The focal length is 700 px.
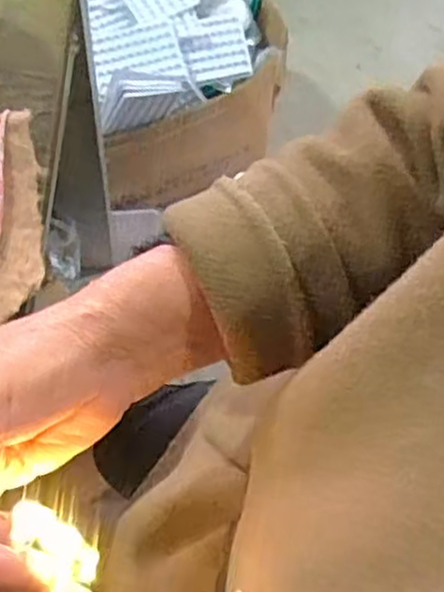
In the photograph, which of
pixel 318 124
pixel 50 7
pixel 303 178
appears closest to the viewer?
pixel 303 178

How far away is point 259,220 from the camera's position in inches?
12.00

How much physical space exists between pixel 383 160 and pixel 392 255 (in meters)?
0.042

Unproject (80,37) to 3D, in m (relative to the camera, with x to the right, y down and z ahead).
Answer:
(-0.133, -0.243, 0.636)

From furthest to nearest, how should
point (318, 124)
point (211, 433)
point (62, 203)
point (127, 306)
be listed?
point (318, 124) → point (62, 203) → point (211, 433) → point (127, 306)

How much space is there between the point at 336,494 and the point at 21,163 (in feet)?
0.939

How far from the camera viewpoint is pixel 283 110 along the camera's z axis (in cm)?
139.3

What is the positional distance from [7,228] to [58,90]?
0.116m

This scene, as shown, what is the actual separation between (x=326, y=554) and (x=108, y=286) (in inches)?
5.31

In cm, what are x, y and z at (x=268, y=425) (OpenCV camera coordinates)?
(1.9, 5.4, 29.8)

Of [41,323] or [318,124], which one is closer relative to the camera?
[41,323]

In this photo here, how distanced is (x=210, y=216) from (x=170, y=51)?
2.266 ft

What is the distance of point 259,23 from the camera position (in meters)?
1.051

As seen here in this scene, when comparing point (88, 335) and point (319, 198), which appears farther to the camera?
point (319, 198)

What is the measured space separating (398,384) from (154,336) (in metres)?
0.111

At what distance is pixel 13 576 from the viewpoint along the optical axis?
255 mm

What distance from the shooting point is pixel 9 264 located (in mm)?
399

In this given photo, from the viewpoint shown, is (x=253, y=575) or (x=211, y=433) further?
(x=211, y=433)

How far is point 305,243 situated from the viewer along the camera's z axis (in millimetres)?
305

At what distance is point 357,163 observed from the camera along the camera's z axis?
321 mm

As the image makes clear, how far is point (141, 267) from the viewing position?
11.90 inches

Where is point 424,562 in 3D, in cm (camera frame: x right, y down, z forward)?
(5.7, 7.5, 20.8)

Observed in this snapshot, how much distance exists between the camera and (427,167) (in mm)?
317
